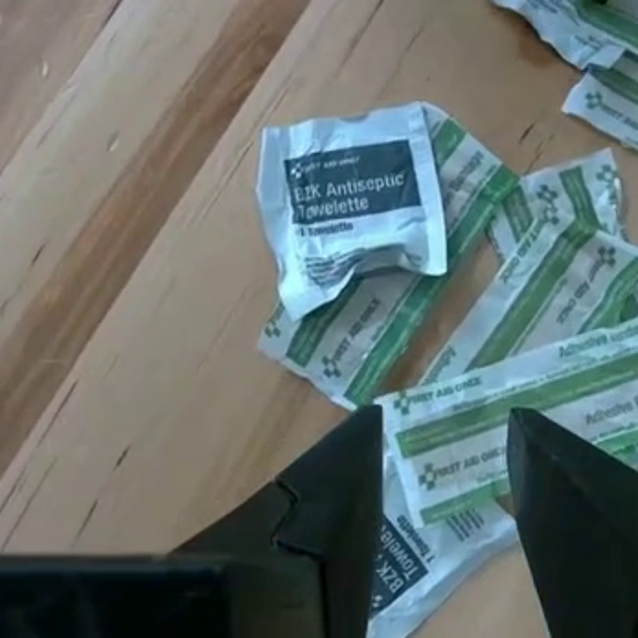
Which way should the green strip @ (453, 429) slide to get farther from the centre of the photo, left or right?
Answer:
right
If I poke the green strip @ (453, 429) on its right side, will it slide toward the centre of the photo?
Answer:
yes
